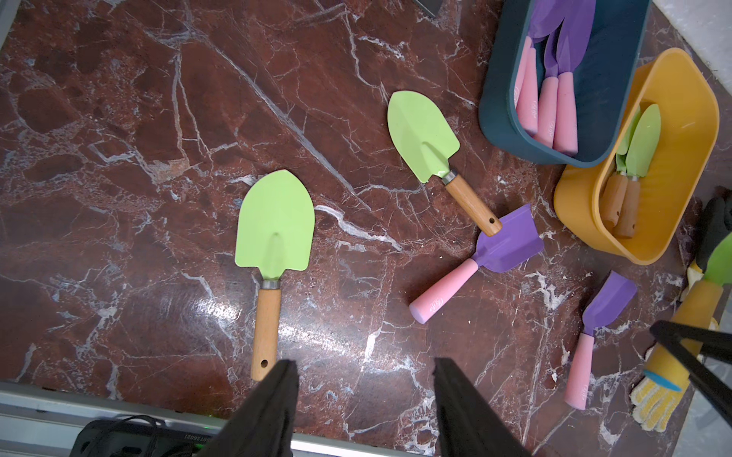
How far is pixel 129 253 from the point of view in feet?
0.772

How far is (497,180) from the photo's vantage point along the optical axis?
341mm

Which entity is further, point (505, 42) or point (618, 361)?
point (618, 361)

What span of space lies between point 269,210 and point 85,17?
206mm

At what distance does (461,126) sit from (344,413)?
35.9 centimetres

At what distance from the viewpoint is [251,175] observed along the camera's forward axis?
259 millimetres

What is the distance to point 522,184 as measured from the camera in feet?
1.160

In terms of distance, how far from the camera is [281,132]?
0.861 ft

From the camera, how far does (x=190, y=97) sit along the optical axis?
0.238 meters

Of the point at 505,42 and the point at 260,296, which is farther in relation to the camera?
the point at 505,42

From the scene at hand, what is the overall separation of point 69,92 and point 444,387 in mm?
340

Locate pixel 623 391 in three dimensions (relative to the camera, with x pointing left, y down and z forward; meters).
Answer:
(-0.465, 0.275, 0.458)

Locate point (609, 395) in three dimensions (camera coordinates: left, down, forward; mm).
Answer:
(-430, 275, 448)

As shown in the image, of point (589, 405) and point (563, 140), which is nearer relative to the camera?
point (563, 140)

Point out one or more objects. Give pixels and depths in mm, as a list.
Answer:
- boxed green shovels (641, 145): 387 mm
- yellow box (574, 221): 346 mm

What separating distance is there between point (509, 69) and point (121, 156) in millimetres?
378

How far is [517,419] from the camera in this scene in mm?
390

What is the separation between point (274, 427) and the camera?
0.075 m
